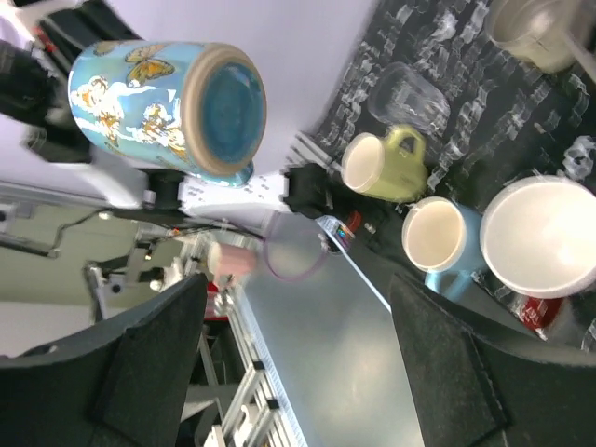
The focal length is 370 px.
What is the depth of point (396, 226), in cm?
59.7
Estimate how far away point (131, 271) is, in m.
0.936
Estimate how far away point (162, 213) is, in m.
0.639
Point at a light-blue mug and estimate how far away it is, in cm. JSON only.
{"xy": [441, 228], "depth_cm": 43.3}
